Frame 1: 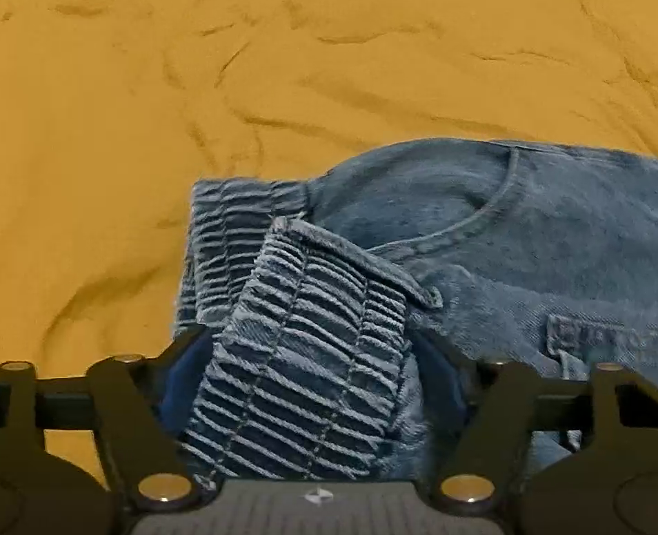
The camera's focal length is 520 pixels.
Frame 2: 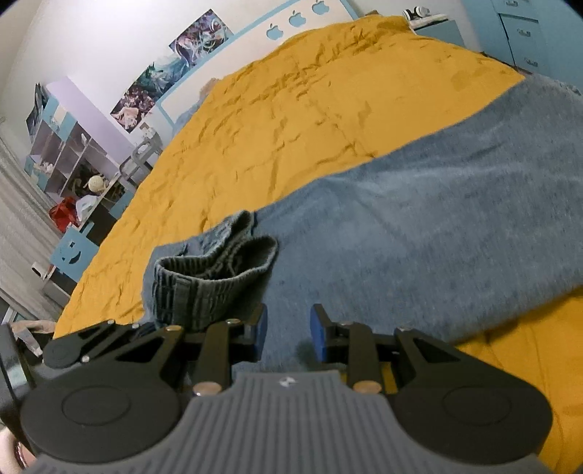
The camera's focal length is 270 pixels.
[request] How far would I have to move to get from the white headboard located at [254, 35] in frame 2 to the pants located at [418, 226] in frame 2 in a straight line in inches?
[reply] 72.9 inches.
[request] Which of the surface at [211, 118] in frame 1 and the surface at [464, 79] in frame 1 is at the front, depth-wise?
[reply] The surface at [211, 118] in frame 1.
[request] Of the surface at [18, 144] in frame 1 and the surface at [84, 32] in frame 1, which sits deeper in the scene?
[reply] The surface at [84, 32] in frame 1.
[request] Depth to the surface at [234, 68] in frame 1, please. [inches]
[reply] 11.1 inches.
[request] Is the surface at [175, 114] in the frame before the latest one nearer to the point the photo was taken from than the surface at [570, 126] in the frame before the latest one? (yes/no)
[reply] Yes.
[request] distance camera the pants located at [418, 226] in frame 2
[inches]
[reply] 7.0 inches.
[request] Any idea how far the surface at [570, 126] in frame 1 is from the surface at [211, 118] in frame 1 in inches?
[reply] 8.8 inches.
